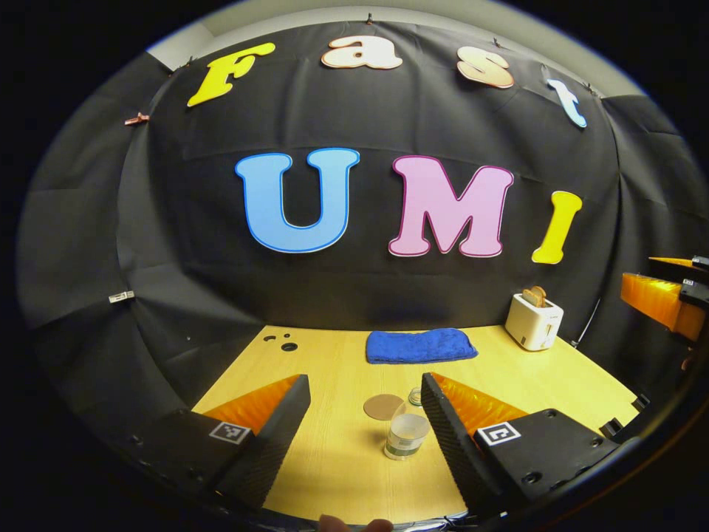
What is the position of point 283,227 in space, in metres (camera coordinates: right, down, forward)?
(-0.193, -0.120, 0.626)

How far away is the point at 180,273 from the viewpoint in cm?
65.8

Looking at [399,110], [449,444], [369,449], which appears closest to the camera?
[449,444]

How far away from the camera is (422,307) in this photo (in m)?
0.734

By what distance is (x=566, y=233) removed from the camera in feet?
1.962

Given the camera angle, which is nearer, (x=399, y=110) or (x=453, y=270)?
(x=399, y=110)

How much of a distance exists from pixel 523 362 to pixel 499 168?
0.678 m

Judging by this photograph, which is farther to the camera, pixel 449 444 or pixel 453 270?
pixel 453 270

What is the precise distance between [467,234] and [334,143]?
0.468 metres

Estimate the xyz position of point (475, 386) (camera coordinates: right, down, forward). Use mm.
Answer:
(307, 352, 484)

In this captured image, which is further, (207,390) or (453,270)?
(453,270)

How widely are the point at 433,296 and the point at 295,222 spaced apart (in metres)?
0.482

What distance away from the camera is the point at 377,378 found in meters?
0.558

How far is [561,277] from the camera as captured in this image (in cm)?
65.2

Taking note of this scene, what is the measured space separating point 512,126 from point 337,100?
539mm

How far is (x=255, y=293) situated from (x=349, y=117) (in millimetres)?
657

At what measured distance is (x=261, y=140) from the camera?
544 mm

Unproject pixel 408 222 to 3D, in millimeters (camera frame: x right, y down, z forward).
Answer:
(145, -133, 625)

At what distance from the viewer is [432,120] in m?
0.518

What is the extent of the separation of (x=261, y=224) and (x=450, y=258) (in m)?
0.552

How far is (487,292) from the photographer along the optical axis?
71.1cm

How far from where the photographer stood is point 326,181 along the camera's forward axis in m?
0.587

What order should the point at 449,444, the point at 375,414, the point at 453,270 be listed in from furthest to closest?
the point at 453,270, the point at 375,414, the point at 449,444
